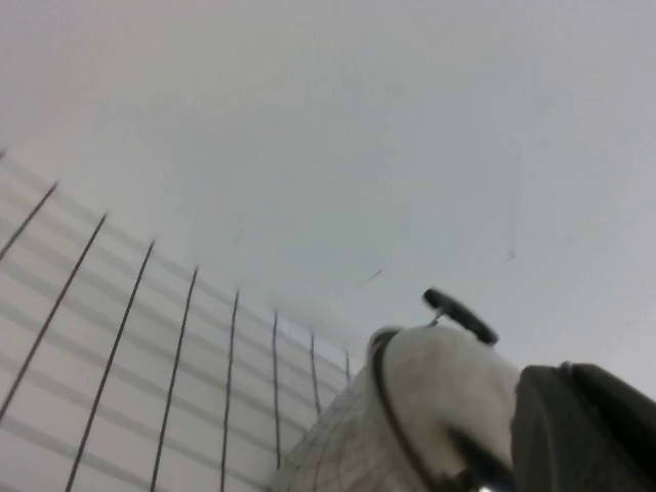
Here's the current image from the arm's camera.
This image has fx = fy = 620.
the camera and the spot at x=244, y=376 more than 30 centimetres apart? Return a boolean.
true
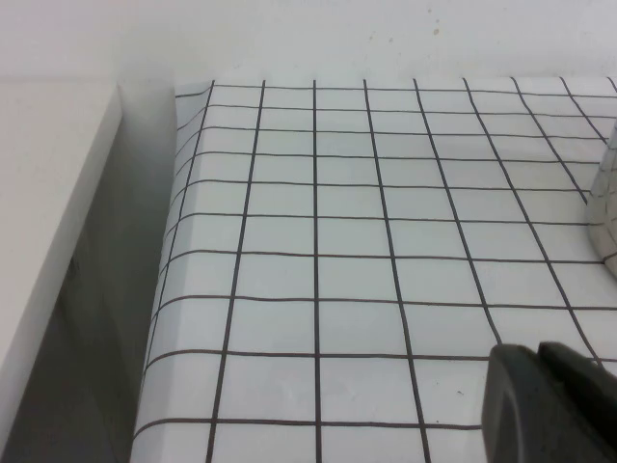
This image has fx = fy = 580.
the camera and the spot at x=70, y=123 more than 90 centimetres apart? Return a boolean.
false
